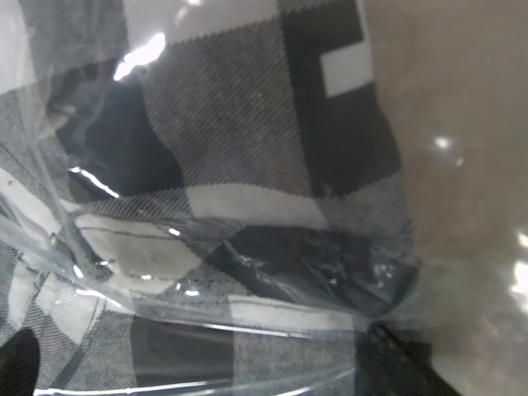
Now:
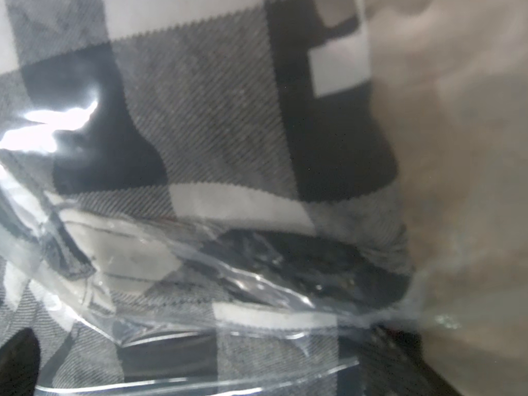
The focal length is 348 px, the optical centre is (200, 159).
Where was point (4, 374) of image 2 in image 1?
on the gripper
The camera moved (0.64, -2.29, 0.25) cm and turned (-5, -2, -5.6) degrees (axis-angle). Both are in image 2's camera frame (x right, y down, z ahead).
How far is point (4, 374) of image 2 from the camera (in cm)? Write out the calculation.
Match in image 1: it moves with the camera, so can't triangulate
Depth ≈ 8.0 cm
